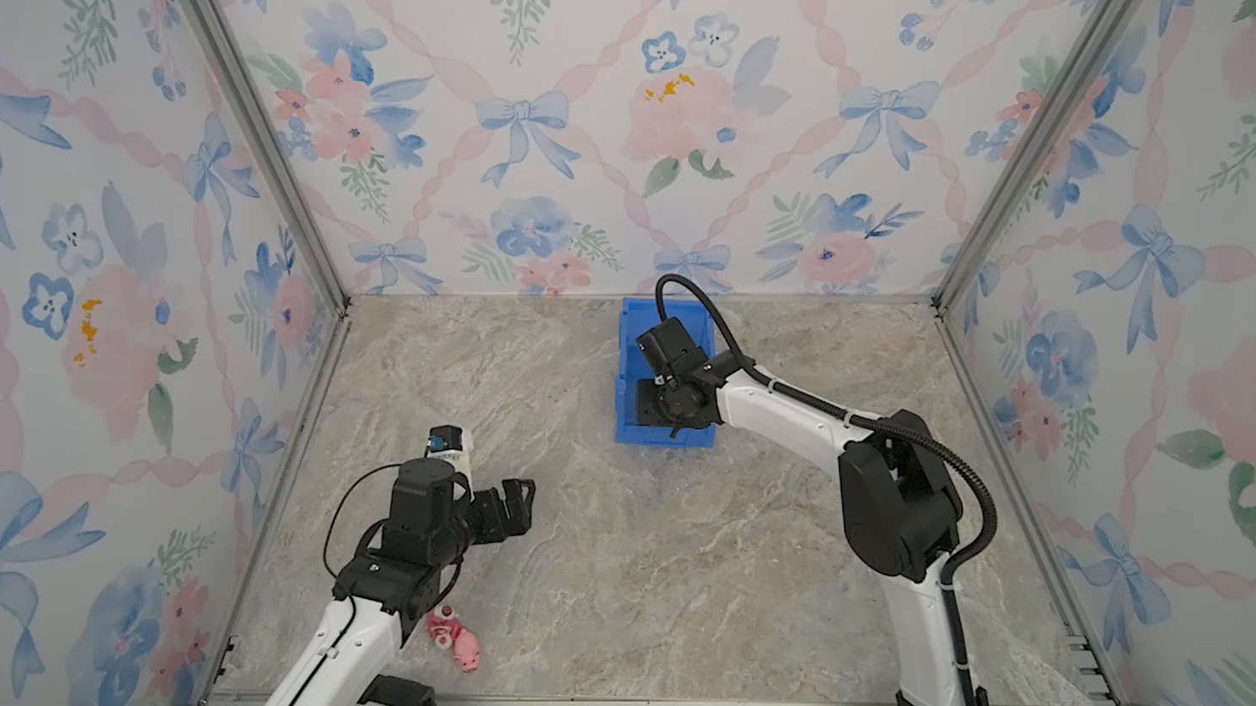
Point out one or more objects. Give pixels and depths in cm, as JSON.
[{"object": "pink toy shoe", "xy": [443, 626], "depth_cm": 80.6}, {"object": "white blue bottle", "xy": [447, 442], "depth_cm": 74.2}]
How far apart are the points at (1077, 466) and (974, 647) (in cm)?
31.3
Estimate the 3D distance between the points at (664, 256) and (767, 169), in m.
0.24
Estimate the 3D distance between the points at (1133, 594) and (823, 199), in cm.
71.0
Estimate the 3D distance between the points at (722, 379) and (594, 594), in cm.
37.5
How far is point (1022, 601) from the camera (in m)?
0.87
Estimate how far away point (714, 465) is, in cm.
100.6
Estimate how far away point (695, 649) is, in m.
0.83
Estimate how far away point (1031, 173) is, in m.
1.00
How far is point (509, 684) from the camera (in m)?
0.81
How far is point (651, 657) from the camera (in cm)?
82.6
